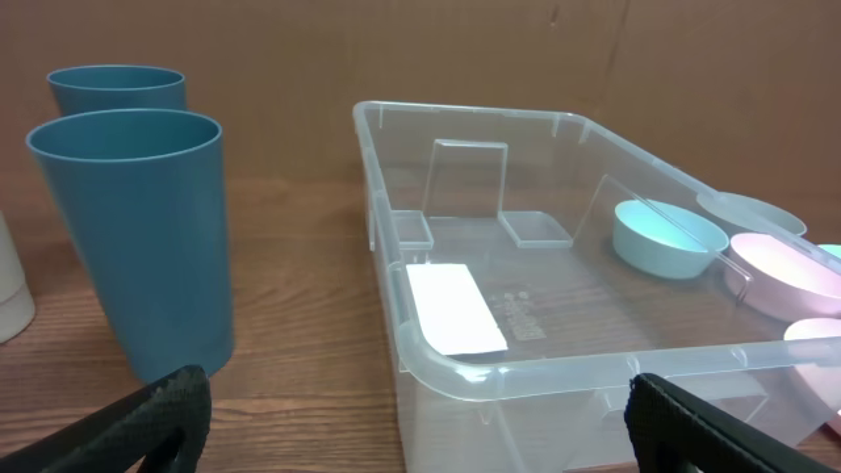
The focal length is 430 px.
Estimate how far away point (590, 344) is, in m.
0.359
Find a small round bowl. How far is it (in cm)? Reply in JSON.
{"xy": [670, 255], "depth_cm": 36.0}
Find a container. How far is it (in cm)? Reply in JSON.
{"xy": [497, 185], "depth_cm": 50.8}
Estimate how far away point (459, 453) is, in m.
0.185
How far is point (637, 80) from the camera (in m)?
0.604
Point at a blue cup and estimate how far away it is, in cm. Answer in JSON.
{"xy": [129, 162], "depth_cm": 19.4}
